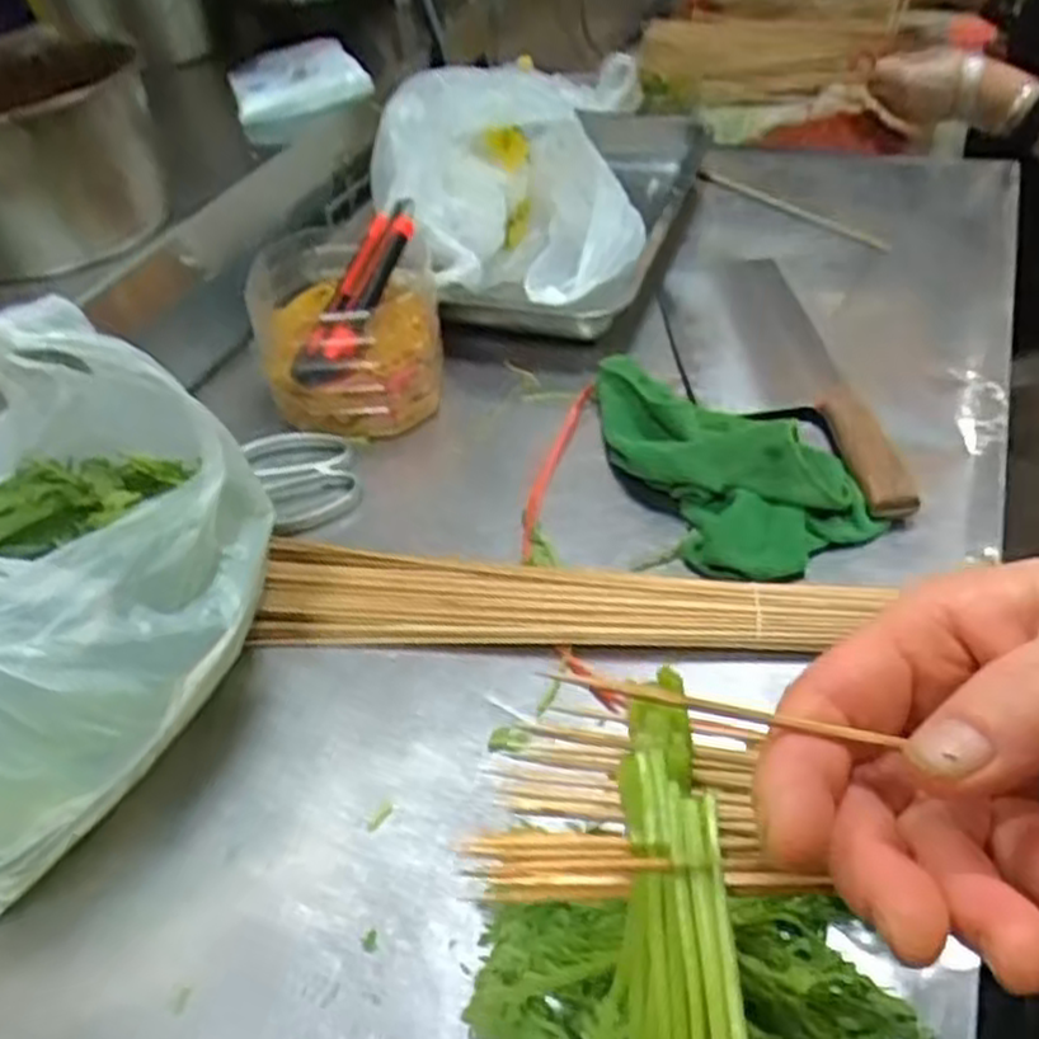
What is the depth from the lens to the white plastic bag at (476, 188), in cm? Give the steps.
Edge pixels: (372, 198), (629, 198)
Actual size parallel to the image plane ≈ 21.8 cm
Size in pixels = 629 - 372 = 257 px
Focal length ≈ 940 px
Distance from the camera = focal length × actual size / size in pixels = 940 × 21.8 / 257 = 79.7 cm
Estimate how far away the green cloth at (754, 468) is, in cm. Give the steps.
Edge pixels: (620, 356), (792, 581)
Actual size parallel to the image plane ≈ 18.6 cm
Size in pixels = √((792 - 620)² + (581 - 356)²) = 283 px
Distance from the camera = focal length × actual size / size in pixels = 940 × 18.6 / 283 = 61.8 cm
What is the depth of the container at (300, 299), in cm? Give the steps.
Edge pixels: (328, 228), (329, 434)
Actual size parallel to the image plane ≈ 15.6 cm
Size in pixels = √((329 - 328)² + (434 - 228)²) = 206 px
Distance from the camera = focal length × actual size / size in pixels = 940 × 15.6 / 206 = 71.2 cm
